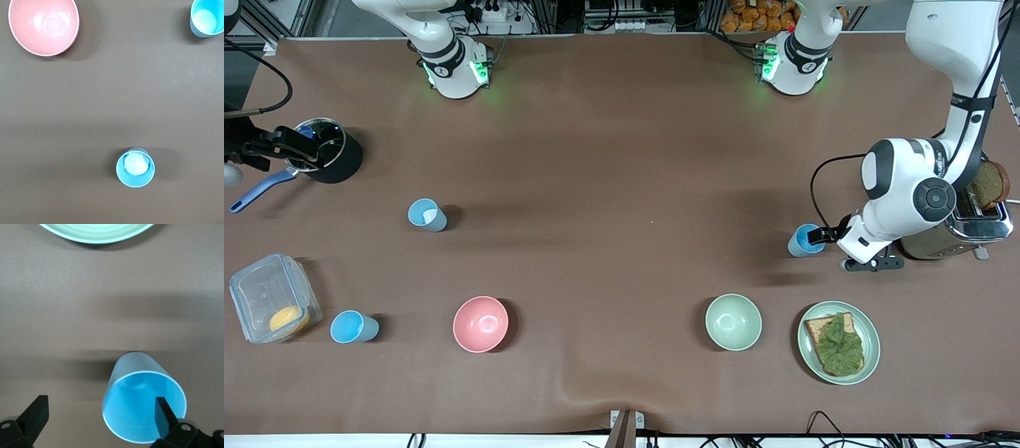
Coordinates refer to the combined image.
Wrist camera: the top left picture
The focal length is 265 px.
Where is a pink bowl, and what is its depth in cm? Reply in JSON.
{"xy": [44, 18], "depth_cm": 52.9}
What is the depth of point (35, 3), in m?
0.511
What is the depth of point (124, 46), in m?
0.549
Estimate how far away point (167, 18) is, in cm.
53.6
